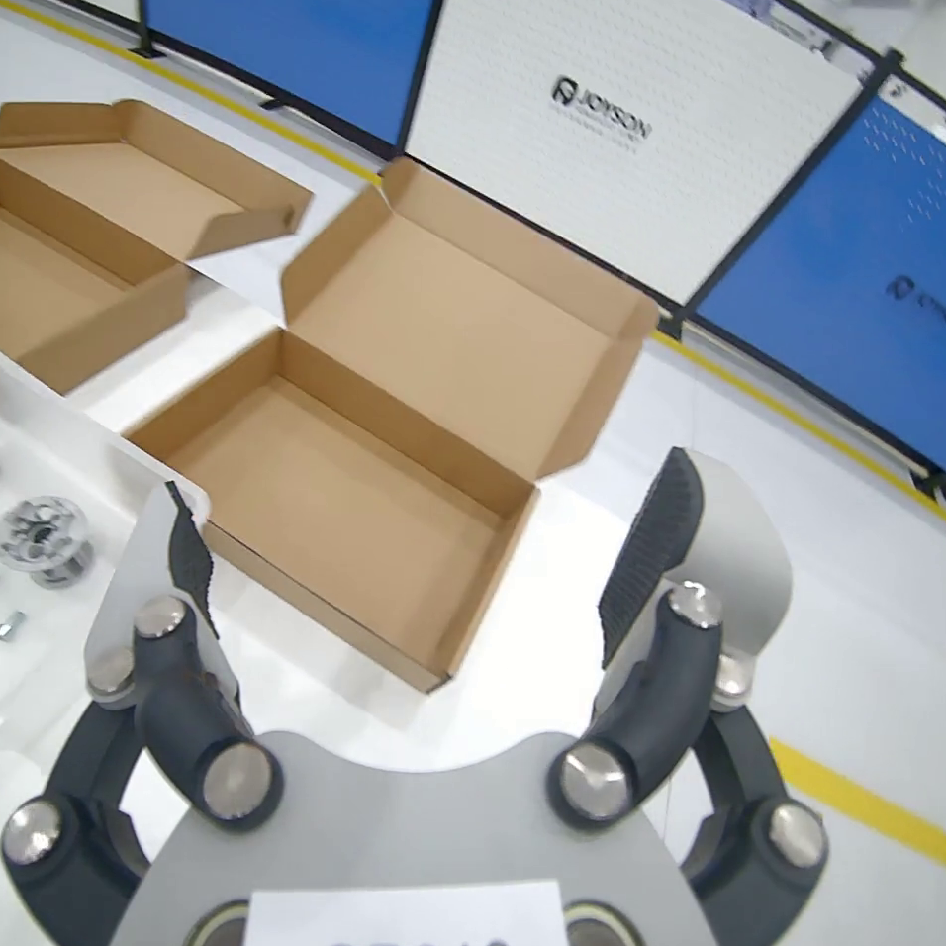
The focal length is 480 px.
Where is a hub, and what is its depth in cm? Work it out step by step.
Position in the image: (43, 526)
Endpoints: (5, 514), (91, 564)
Size in pixels = √((91 - 5)² + (564 - 514)²) = 99 px
True size ≈ 6.8 cm
Depth = focal length × true size / size in pixels = 480 × 6.8 / 99 = 33.0 cm
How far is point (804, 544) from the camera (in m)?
1.419
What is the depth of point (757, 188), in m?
1.510
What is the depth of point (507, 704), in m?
0.392
